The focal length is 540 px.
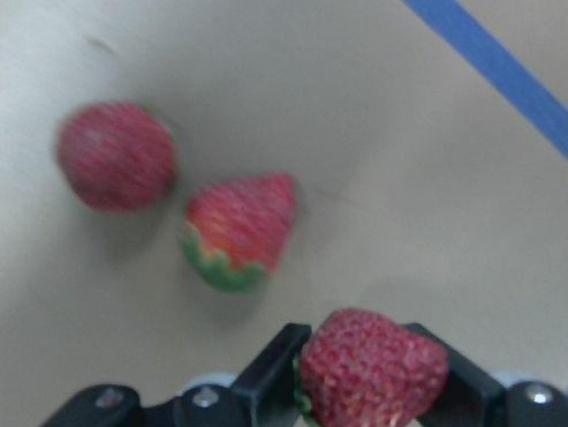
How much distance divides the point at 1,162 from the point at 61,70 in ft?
0.11

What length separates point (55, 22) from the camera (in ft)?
0.53

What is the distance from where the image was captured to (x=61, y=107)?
0.17 m

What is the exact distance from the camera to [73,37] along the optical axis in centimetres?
16.3

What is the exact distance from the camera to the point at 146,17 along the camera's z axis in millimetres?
160

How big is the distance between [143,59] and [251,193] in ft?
0.17

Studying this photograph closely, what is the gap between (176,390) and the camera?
7.32 inches

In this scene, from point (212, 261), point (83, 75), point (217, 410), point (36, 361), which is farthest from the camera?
point (36, 361)

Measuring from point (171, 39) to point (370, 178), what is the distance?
7.2 centimetres

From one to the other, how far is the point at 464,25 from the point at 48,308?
0.16 metres

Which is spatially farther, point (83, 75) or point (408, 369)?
point (83, 75)

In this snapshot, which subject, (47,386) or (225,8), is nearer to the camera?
(225,8)

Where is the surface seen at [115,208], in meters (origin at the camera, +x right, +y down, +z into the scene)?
(-0.046, -0.001, 0.151)

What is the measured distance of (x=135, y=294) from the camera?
0.588ft

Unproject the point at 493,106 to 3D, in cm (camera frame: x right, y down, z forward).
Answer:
(6.2, -3.2, 15.8)

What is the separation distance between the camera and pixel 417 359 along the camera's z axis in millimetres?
116

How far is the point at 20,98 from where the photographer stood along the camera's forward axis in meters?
0.17

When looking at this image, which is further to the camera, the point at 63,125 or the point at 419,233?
the point at 419,233

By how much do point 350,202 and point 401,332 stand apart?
55 mm

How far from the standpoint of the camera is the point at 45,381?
189 mm

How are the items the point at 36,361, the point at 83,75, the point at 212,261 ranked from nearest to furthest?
the point at 212,261 < the point at 83,75 < the point at 36,361

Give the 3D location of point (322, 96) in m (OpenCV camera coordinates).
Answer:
(0.011, -0.035, 0.161)

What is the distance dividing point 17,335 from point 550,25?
19.4cm
